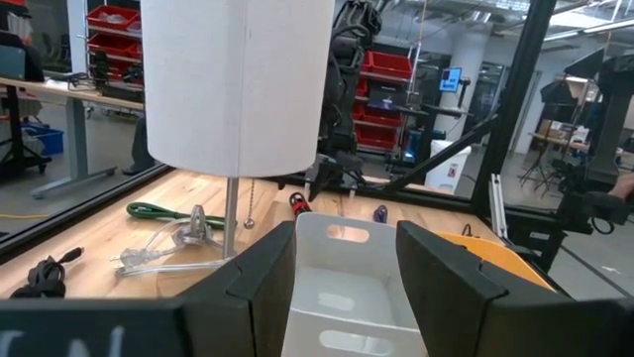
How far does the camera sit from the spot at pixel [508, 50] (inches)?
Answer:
Looks like 167.2 inches.
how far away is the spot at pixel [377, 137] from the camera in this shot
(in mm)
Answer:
Depth: 4304 millimeters.
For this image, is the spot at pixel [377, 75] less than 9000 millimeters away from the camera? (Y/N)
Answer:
Y
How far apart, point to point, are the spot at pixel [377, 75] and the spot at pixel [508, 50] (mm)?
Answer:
I get 1856 millimeters.
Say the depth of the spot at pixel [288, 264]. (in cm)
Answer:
It's about 8.9 centimeters away.
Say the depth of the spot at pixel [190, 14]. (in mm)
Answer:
Roughly 217 millimeters.
